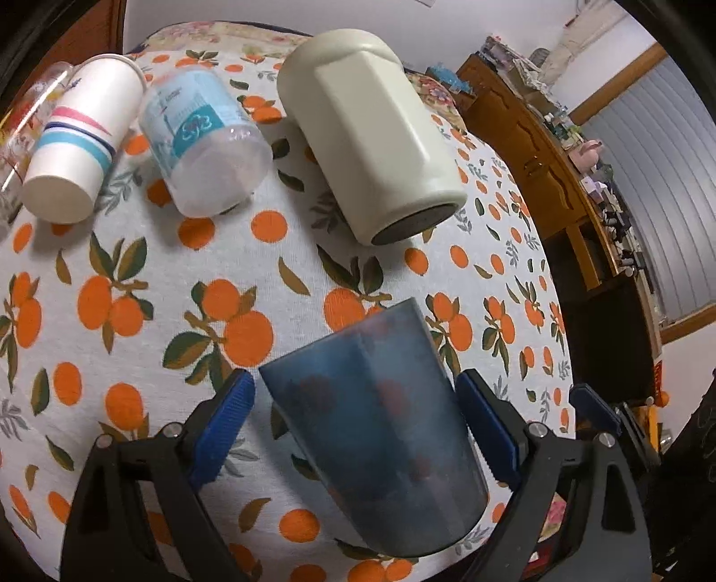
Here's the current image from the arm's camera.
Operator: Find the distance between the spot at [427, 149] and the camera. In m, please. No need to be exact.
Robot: Depth: 0.12 metres.
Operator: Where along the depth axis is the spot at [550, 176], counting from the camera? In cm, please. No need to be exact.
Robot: Its depth is about 103 centimetres.
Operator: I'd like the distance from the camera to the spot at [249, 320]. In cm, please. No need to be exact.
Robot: About 12 centimetres.
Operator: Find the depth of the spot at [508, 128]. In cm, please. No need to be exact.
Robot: It's roughly 121 centimetres from the lens.
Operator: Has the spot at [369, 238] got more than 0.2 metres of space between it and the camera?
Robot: No
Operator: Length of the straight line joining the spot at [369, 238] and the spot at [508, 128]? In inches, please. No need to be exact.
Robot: Roughly 66 inches in a straight line.
